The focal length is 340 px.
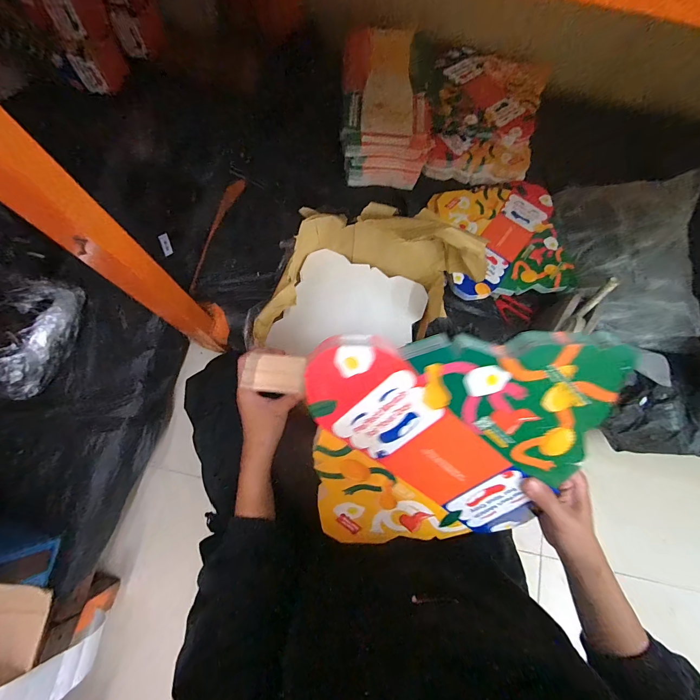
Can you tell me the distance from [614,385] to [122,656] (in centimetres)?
115.2

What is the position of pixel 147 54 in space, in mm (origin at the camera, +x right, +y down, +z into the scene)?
(-490, -713, 814)

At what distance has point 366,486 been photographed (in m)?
0.334

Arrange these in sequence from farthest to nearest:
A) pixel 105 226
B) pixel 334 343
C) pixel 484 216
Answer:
pixel 484 216 → pixel 105 226 → pixel 334 343

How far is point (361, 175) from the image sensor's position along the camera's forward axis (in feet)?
2.509

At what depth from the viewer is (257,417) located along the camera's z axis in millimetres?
400

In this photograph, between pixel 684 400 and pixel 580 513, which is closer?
pixel 580 513

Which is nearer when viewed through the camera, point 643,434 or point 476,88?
point 643,434

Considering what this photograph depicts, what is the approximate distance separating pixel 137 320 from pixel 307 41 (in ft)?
2.303

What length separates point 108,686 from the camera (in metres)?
0.691

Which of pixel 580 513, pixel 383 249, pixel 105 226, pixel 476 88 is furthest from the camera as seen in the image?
pixel 476 88

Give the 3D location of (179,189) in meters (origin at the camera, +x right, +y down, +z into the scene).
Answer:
(-0.388, -0.364, 0.768)

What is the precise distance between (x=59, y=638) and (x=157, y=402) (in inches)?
16.01

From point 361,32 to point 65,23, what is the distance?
633mm

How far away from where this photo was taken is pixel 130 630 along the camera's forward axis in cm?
72.1

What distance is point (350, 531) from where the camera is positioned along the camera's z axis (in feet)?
1.201

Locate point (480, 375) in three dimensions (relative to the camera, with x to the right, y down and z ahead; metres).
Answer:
(0.103, 0.020, 0.265)

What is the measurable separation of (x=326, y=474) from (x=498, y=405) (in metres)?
0.173

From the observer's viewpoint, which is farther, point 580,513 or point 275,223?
point 275,223

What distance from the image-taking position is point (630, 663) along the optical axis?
0.341 meters

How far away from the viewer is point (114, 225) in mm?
384

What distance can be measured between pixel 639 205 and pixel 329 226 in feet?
2.092

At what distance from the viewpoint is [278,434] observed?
404 mm
